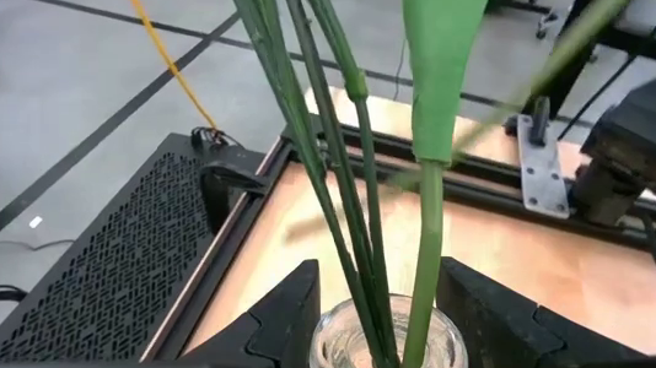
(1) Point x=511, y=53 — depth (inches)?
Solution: Point x=511, y=53 sits about 102.3 inches away.
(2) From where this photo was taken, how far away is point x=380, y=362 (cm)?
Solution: I'd say 8.5 centimeters.
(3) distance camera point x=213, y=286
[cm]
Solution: I'd estimate 35.6 centimeters.
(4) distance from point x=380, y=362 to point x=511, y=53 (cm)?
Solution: 292.2 centimeters
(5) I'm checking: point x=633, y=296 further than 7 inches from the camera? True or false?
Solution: true
